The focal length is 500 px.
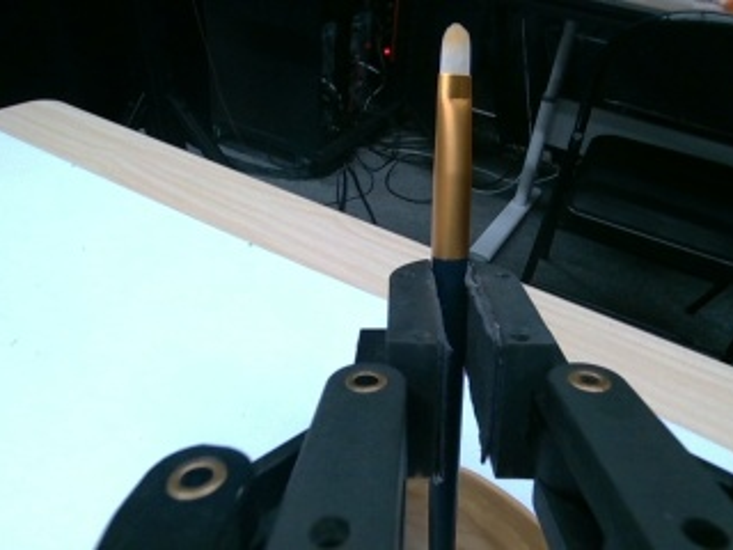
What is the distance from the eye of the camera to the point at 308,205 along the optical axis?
47.0cm

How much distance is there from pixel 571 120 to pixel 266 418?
1477 mm

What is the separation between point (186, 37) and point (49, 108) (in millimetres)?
990

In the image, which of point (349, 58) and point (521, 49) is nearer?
point (521, 49)

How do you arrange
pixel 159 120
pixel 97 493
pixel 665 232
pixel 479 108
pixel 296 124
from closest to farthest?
pixel 97 493, pixel 665 232, pixel 159 120, pixel 296 124, pixel 479 108

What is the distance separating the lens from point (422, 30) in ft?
6.21

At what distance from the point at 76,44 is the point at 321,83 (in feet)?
2.19

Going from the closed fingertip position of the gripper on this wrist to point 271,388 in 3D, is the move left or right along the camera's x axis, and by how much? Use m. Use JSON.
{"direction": "left", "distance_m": 0.070}

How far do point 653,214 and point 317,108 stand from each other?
1.07 meters

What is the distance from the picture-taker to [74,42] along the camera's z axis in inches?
55.01

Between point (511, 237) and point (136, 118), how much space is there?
3.938 ft

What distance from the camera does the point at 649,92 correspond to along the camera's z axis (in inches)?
30.85

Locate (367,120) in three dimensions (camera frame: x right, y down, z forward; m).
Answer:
(0.008, -0.600, 1.934)

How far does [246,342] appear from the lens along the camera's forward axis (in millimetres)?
308

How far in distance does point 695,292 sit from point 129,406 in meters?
1.61

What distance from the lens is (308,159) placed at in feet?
5.59

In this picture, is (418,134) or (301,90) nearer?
(301,90)

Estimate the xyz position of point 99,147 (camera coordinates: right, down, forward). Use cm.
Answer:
(-27.1, -13.0, 52.8)

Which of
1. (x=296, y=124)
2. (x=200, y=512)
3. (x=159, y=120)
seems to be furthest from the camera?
(x=296, y=124)

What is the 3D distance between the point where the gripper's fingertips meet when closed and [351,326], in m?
0.21

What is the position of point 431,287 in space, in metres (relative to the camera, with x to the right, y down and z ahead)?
(0.012, 0.002, 0.089)

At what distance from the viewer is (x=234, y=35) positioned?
1502mm

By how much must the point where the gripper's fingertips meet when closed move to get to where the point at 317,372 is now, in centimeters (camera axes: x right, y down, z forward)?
(-4.6, 4.8, 18.1)

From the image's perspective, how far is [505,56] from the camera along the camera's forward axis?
1726 millimetres

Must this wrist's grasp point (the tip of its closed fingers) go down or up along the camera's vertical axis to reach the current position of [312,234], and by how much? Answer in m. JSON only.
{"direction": "up", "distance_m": 0.043}

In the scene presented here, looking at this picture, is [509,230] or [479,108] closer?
[509,230]

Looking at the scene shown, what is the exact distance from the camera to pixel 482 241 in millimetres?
1545
